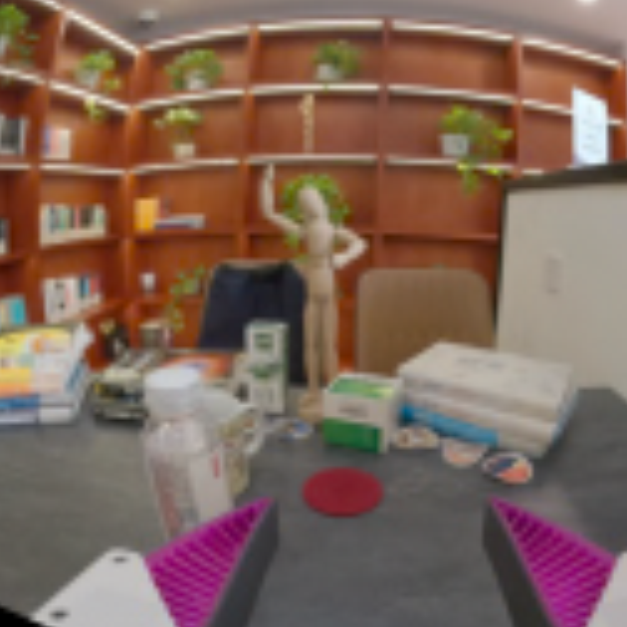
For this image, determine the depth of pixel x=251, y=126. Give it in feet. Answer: 8.3
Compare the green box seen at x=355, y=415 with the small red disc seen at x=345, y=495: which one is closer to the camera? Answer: small red disc
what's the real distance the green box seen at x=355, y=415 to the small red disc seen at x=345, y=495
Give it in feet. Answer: 0.4
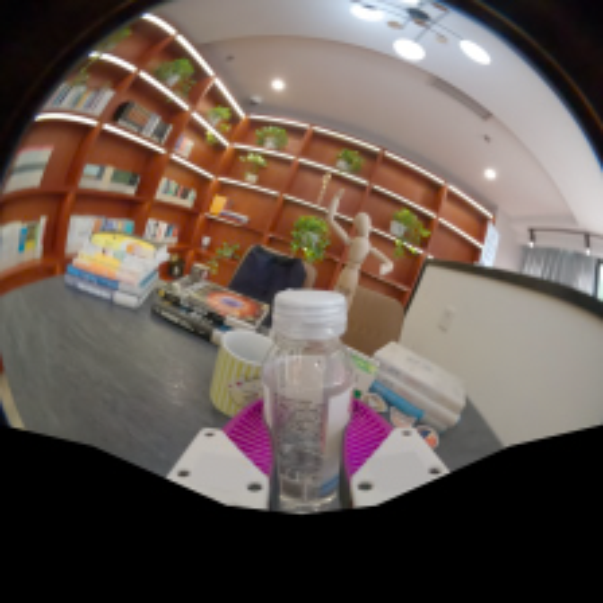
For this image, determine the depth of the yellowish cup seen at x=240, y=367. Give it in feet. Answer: 0.8
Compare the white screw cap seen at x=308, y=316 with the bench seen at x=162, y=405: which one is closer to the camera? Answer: white screw cap
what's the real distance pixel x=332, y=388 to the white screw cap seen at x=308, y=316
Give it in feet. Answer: 0.1
